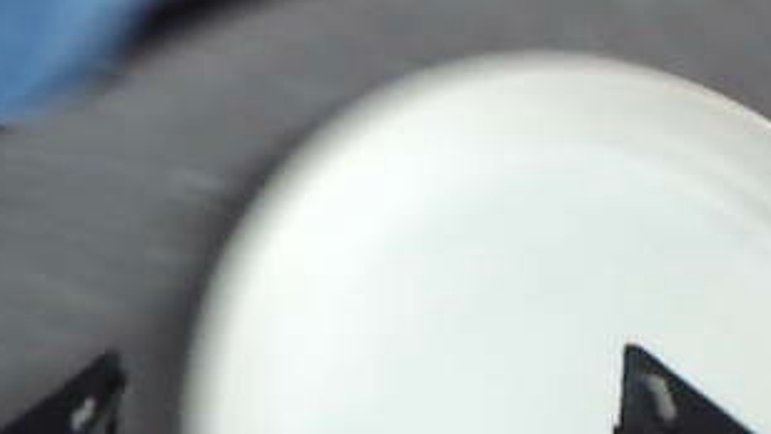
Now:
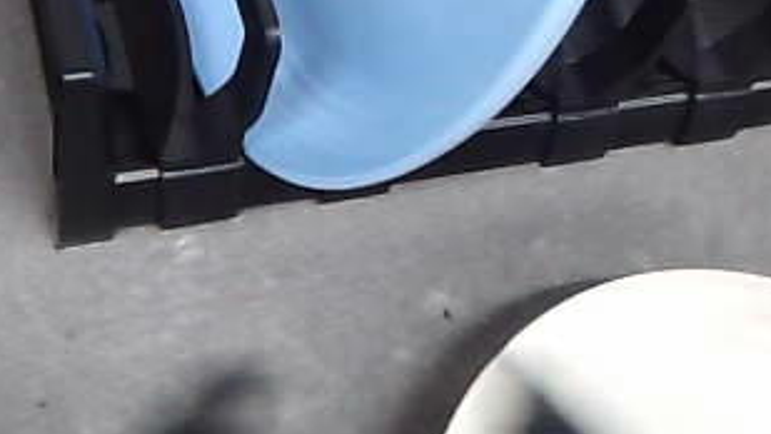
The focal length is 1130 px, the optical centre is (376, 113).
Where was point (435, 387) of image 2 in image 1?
[200, 275]
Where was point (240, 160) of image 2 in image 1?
out of view
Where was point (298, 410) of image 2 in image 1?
[53, 346]
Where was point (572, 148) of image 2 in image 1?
out of view
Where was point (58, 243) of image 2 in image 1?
out of view
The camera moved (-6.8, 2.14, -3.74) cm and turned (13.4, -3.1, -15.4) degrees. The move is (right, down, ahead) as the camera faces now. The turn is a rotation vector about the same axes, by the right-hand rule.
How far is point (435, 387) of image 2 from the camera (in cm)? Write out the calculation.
Same point in image 1: (200, 275)
Lens distortion: small
Without the rotation = (200, 275) rotated by (-13.4, 3.1, 15.4) degrees = (178, 505)
Parallax in x = 178 - 435 = -257 px
Pixels from centre = 178 - 376 = -198 px
Depth = (focal length × move right - pixels from centre × move ahead) / parallax = (1130 × (-6.8) - (-198) × (-3.74)) / (-257) = (-7684 - 740.52) / (-257) = -8424.52 / (-257) = 32.8 cm
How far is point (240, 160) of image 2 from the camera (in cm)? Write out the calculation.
Same point in image 1: out of view, so can't triangulate
Estimated depth ≈ 33.0 cm
